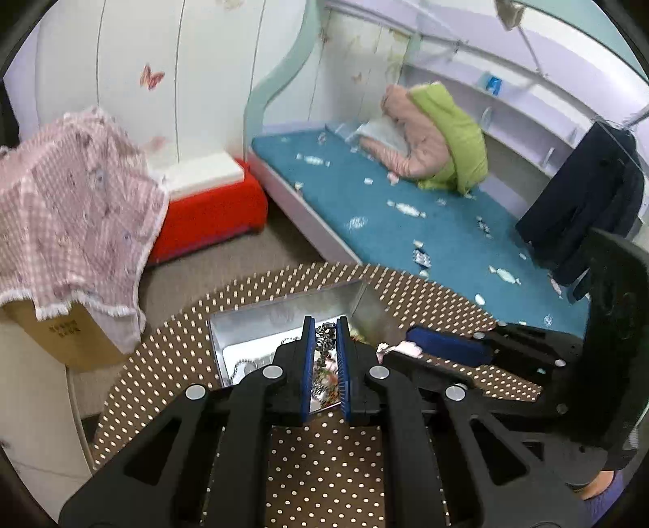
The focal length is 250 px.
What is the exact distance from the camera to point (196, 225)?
103.2 cm

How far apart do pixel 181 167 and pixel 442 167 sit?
1.297 meters

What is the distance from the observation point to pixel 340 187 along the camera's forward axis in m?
1.015

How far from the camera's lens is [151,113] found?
2.646ft

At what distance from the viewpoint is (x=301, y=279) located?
0.983 ft

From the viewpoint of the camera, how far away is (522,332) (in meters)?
0.127

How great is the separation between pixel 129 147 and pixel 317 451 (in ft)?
3.607

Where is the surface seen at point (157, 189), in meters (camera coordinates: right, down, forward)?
(-0.699, -0.302, 0.846)

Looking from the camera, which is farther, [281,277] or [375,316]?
[281,277]

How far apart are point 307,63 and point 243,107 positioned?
1.447ft

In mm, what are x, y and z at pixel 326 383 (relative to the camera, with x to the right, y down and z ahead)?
(2, 111, 209)

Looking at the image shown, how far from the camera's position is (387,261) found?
75.4 cm

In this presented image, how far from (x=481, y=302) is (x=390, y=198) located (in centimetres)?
57.5

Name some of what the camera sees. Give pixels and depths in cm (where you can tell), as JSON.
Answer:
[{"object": "pink charm", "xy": [400, 347], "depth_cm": 14.4}, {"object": "round brown polka-dot table", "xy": [325, 467], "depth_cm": 16.2}, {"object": "grey metal box", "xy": [260, 325], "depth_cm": 21.0}, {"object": "teal cover", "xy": [406, 211], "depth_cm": 97.9}, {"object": "silver chain", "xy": [323, 343]}]

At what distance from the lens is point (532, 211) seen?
84.9cm

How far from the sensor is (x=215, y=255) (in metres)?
1.189

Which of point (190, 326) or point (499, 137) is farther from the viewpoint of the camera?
point (499, 137)

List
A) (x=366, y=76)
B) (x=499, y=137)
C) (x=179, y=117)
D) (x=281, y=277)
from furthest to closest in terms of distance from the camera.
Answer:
(x=366, y=76), (x=499, y=137), (x=179, y=117), (x=281, y=277)
